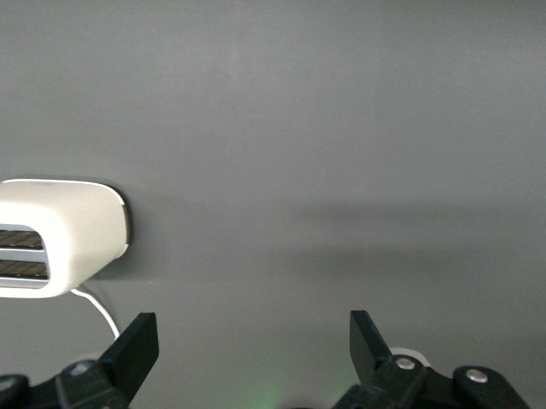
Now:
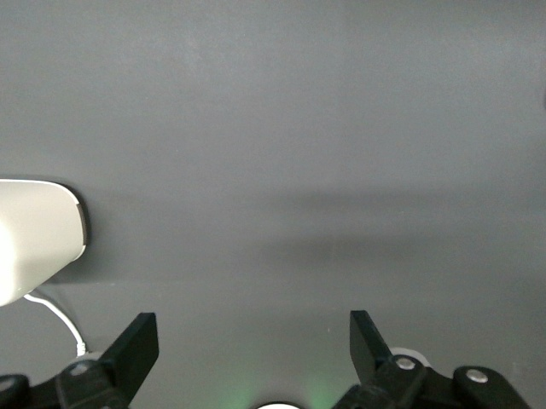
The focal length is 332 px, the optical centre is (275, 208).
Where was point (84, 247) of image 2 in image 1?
[127, 246]
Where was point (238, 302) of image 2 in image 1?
[269, 305]
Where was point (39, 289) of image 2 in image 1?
[84, 284]
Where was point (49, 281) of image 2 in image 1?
[94, 277]
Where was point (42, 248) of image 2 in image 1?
[91, 244]
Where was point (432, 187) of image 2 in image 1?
[469, 198]
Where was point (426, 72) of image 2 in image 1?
[464, 83]
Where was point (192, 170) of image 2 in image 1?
[230, 176]
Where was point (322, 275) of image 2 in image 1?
[353, 283]
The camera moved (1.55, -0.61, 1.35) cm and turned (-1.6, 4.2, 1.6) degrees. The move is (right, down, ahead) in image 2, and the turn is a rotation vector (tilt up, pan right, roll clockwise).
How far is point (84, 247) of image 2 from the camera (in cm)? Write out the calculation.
In image 1: (127, 246)
Lens distortion: small
Corrected for the turn = (127, 246) rotated by (1.6, -4.2, -1.6) degrees = (98, 242)
Disparity in x = 98 - 84 = 14 px
Pixels from centre = 98 - 275 = -177 px
Depth = (focal length * move right - pixels from centre * move ahead) / disparity = (332 * 1.55 - (-177) * 1.35) / 14 = (514.6 - (-238.95)) / 14 = 753.55 / 14 = 53.8 cm
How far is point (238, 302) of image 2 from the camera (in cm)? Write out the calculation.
In image 1: (269, 305)
Lens distortion: small
Corrected for the turn = (269, 305) rotated by (1.6, -4.2, -1.6) degrees = (247, 296)
Disparity in x = 247 - 238 = 9 px, too small to triangulate
Depth ≈ 58.2 cm
